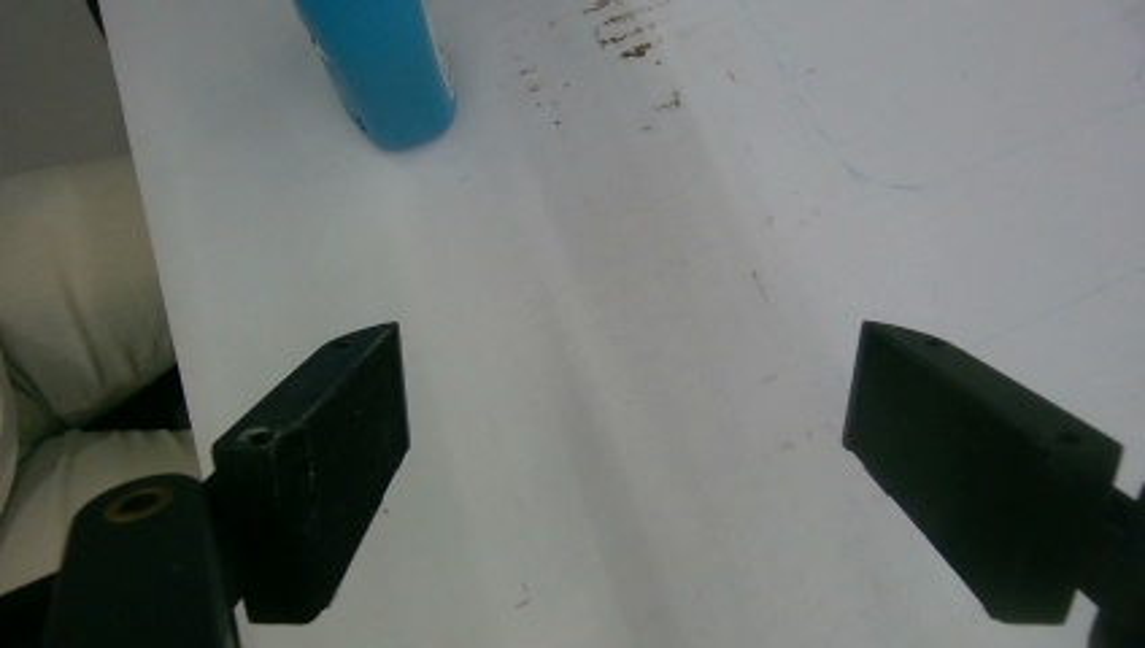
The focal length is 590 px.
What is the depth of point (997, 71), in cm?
28.3
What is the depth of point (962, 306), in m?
0.249
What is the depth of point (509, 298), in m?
0.248
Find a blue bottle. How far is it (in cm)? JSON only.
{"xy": [371, 33], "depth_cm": 19.1}
